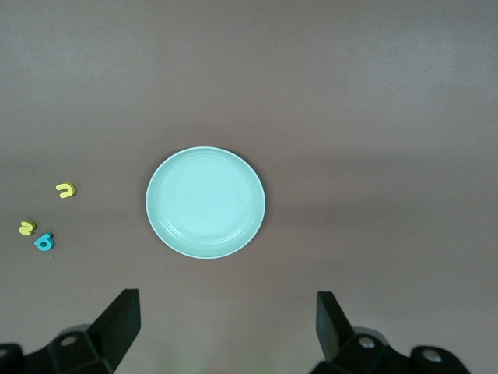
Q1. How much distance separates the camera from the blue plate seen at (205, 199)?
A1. Around 52.1cm.

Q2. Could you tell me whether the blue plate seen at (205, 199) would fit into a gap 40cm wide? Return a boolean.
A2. True

